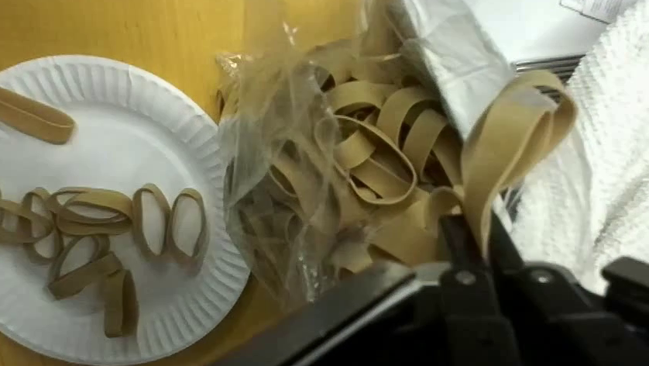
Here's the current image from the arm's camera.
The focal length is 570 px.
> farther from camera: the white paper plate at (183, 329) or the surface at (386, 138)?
the white paper plate at (183, 329)
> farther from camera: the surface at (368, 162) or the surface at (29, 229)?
the surface at (29, 229)
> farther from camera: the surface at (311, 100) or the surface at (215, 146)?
the surface at (215, 146)
